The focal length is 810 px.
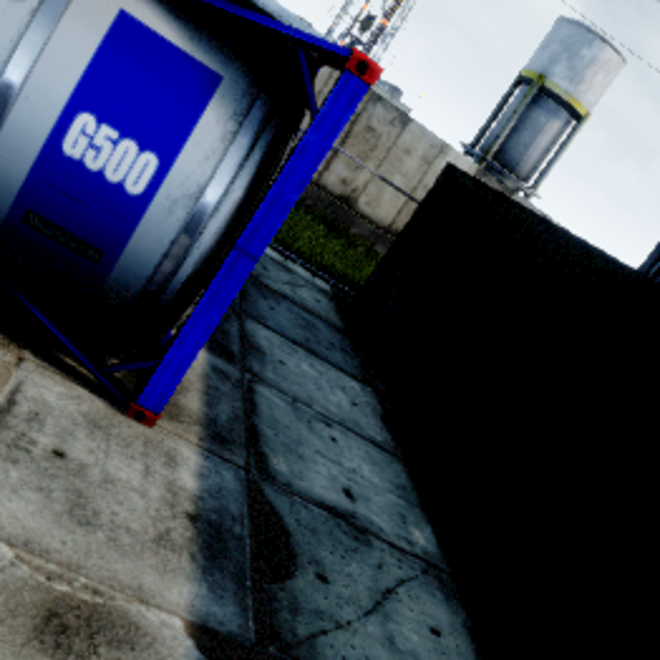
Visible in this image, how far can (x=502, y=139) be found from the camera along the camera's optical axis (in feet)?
134

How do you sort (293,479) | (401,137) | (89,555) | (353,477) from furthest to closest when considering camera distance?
(401,137)
(353,477)
(293,479)
(89,555)

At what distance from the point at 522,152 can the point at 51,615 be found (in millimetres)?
40301

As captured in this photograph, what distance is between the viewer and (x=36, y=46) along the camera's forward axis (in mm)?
5070

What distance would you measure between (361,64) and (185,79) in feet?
3.78

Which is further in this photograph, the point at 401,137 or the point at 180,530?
the point at 401,137

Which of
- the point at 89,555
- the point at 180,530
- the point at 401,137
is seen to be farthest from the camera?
the point at 401,137

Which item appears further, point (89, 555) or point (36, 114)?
point (36, 114)

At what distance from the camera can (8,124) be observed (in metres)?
5.17

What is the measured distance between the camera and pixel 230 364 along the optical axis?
818 cm

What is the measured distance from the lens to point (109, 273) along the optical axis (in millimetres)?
5658

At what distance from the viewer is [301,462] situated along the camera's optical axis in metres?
7.08

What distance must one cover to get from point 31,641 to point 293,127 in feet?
12.1

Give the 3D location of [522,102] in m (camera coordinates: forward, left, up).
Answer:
(40.33, -9.51, 11.17)

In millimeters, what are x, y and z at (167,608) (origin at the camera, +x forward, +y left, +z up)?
(4295, 879, -1511)

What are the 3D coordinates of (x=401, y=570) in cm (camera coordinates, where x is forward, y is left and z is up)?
(639, -57, -194)

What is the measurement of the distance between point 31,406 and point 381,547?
2990mm

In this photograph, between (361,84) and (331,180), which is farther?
(331,180)

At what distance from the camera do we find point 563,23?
4024cm

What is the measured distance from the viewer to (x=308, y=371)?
955 cm

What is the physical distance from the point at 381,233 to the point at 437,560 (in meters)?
16.8

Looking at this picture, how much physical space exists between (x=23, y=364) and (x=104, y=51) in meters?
2.19

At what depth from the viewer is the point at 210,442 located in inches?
250
